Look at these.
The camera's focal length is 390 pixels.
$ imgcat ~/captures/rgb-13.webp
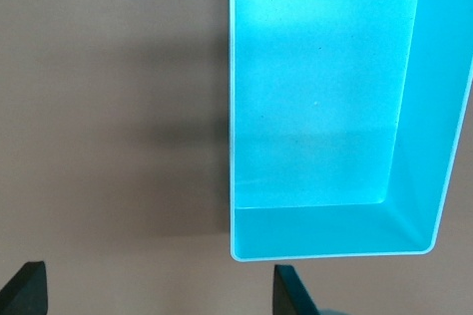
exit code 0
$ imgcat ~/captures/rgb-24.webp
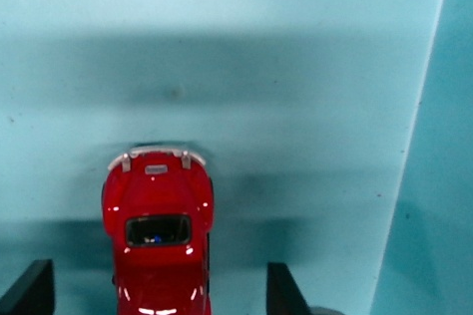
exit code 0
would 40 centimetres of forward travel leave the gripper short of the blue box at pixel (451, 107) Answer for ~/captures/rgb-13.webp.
No.
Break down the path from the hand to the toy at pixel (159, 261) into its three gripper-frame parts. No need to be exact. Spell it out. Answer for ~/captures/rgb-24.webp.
Zero centimetres left, two centimetres up, two centimetres back.
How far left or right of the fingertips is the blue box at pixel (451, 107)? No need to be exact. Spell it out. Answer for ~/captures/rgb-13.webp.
Twenty-nine centimetres right.
